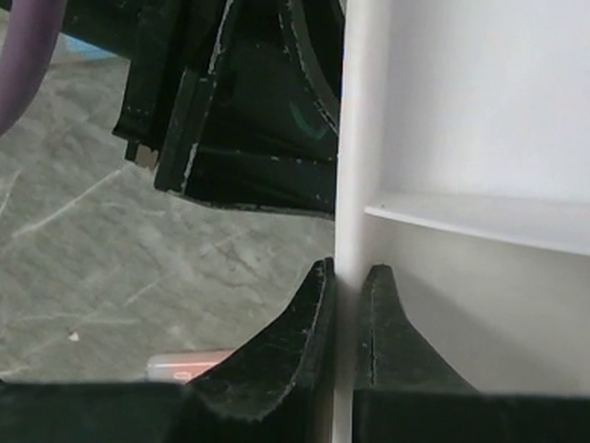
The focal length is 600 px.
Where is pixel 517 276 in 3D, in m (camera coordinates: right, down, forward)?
(0.065, 0.016, 0.168)

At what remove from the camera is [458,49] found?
156 mm

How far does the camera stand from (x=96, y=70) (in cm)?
39.6

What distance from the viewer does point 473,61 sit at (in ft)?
0.516

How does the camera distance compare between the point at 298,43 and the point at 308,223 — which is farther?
the point at 308,223

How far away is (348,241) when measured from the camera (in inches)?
5.57

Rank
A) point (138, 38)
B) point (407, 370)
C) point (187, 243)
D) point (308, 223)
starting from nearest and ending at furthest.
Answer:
point (407, 370) → point (138, 38) → point (308, 223) → point (187, 243)

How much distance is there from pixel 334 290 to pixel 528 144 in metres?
0.078

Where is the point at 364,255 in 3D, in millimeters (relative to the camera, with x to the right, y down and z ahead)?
(17, 8, 143)

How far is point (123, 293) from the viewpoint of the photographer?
428mm

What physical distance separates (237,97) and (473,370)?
0.354ft

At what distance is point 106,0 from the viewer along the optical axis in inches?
7.17

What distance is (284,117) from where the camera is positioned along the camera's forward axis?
0.623ft

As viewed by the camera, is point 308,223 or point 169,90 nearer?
point 169,90

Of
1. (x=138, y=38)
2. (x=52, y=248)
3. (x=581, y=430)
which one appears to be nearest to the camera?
(x=581, y=430)

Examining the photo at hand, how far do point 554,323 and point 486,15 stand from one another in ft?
0.304

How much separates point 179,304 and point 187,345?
0.097 feet

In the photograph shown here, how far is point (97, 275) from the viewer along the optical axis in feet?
1.415

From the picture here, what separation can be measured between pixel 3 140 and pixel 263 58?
31.6 cm

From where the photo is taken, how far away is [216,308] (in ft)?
1.342

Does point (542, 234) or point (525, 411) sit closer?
point (525, 411)

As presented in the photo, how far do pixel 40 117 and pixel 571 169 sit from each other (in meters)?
0.360

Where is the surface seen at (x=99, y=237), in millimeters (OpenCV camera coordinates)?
(-131, 10, 424)
